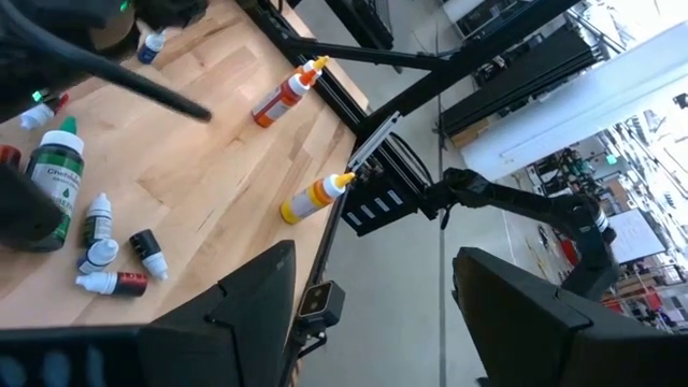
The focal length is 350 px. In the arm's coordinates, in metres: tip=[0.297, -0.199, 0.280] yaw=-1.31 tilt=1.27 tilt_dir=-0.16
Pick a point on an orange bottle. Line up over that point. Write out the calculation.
Orange bottle: pixel (290, 91)
Spot straight below the gripper: (42, 384)
Gap right in the picture ~ 0.081 m
Gap up in the picture ~ 0.361 m
Picture right, in the arm's axes = (cos(yaw), sin(yaw)) = (cos(-1.31), sin(-1.31)) = (0.258, -0.966)
Picture up, in the arm's axes = (-sin(yaw), cos(yaw)) = (0.966, 0.258)
Move = gap right * picture right + gap up * picture up = 0.081 * (0.258, -0.966) + 0.361 * (0.966, 0.258) = (0.370, 0.015) m
Target = tip + move = (0.297, -0.199) + (0.370, 0.015) = (0.667, -0.184) m
Length of the move = sqrt(0.370**2 + 0.015**2) = 0.370 m
Lined up to begin with (within 0.02 m)? 0.370 >= 0.02, so no
